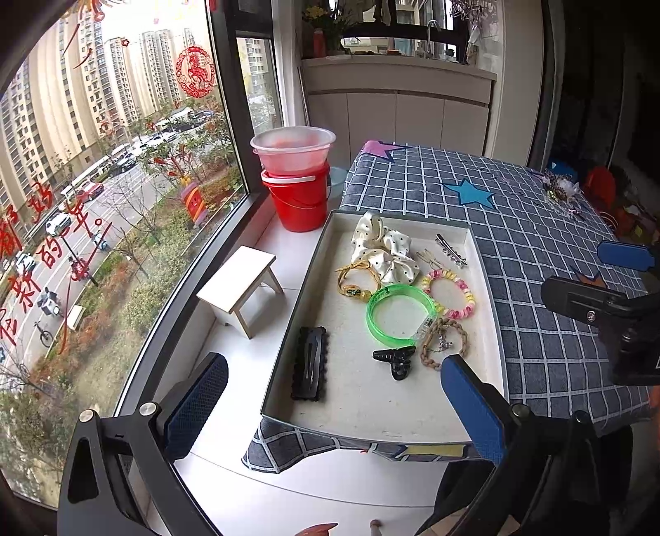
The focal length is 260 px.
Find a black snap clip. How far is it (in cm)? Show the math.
Position in the image: (309, 363)
Opposite edges: (294, 362), (325, 364)
Apparent span = sqrt((325 - 294)**2 + (364 - 362)**2) = 31 px
Actual span ~ 3.0 cm
Depth = focal length * actual span / apparent span = 260 * 3.0 / 31 = 25.2 cm
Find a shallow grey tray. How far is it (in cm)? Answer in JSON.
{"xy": [371, 408], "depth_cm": 20.8}
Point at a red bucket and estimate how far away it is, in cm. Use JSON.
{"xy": [297, 198], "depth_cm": 112.8}
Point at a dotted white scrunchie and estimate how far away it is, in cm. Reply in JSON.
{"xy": [385, 247], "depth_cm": 31.7}
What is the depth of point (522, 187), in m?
0.487
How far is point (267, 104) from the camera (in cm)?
120.7
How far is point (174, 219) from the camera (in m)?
0.783
